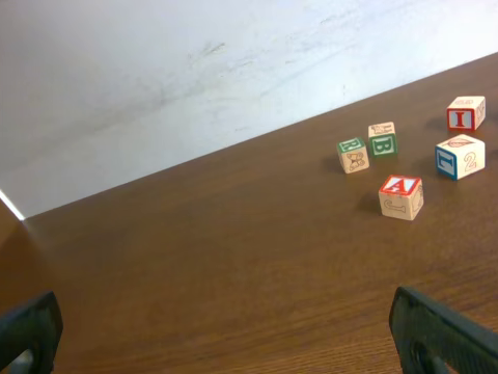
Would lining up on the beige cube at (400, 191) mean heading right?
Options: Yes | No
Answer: Yes
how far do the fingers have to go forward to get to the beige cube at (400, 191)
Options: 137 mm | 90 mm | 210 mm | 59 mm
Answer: 210 mm
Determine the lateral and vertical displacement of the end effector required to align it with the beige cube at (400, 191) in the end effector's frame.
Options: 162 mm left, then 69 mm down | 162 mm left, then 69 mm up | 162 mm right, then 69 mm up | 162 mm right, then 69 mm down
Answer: 162 mm right, then 69 mm down
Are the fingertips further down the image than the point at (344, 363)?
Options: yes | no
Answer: no
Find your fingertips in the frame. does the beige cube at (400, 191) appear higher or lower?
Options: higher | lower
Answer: higher
